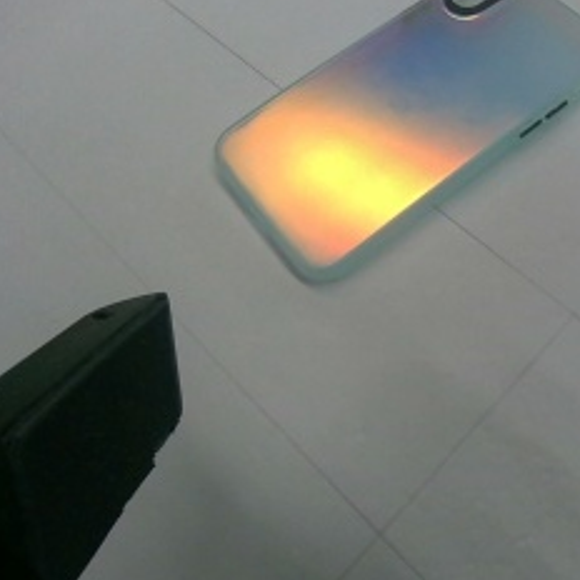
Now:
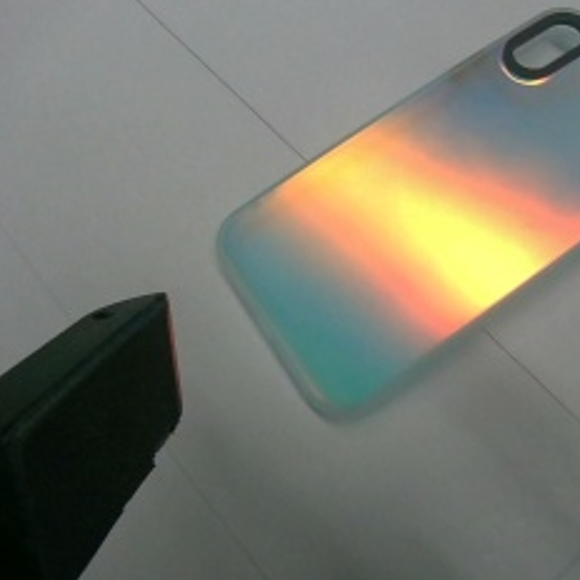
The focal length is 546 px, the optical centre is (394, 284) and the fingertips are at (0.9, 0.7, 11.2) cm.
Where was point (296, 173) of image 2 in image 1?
[274, 98]
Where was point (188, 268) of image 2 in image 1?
[192, 181]
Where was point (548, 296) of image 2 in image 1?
[489, 180]
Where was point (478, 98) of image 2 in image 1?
[424, 33]
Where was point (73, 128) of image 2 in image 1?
[89, 81]
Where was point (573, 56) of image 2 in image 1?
out of view
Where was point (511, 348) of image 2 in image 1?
[462, 222]
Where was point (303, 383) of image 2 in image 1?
[291, 256]
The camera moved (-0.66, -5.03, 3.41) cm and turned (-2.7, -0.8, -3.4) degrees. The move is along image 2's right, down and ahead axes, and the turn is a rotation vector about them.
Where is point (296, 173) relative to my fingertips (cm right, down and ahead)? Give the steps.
In image 1: (274, 98)
Lens distortion: small
With the camera's turn undone = (274, 98) rotated by (2.7, 0.8, 3.4) degrees = (292, 63)
Disparity in y = 63 - 173 = -110 px
Pixels from centre = 63 - 284 = -221 px
Depth = (focal length * move down - pixels from centre * move ahead) / disparity = (546 * (-5.03) - (-221) * 3.41) / (-110) = (-2746.38 - (-753.61)) / (-110) = -1992.77 / (-110) = 18.1 cm
Right of the camera = (x - centre x) * depth / focal length = (296 - 394) * 18.1 / 546 = -3.2 cm
Down from the camera = (y - centre y) * depth / focal length = (173 - 284) * 18.1 / 546 = -3.7 cm
From the fingertips = (right, down, depth) - fingertips = (-3.2, -3.7, 18.1) - (0.9, 0.7, 11.2) = (-4.1, -4.4, 6.9) cm
Would the fingertips close on that exact spot? no
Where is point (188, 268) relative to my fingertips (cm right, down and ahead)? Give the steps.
In image 1: (192, 181)
Lens distortion: small
With the camera's turn undone = (192, 181) rotated by (2.7, 0.8, 3.4) degrees = (206, 143)
Disparity in y = 143 - 268 = -125 px
Pixels from centre = 143 - 284 = -141 px
Depth = (focal length * move down - pixels from centre * move ahead) / disparity = (546 * (-5.03) - (-141) * 3.41) / (-125) = (-2746.38 - (-480.81)) / (-125) = -2265.57 / (-125) = 18.1 cm
Right of the camera = (x - centre x) * depth / focal length = (188 - 394) * 18.1 / 546 = -6.8 cm
Down from the camera = (y - centre y) * depth / focal length = (268 - 284) * 18.1 / 546 = -0.5 cm
From the fingertips = (right, down, depth) - fingertips = (-6.8, -0.5, 18.1) - (0.9, 0.7, 11.2) = (-7.7, -1.2, 6.9) cm
Would the fingertips close on that exact spot? no
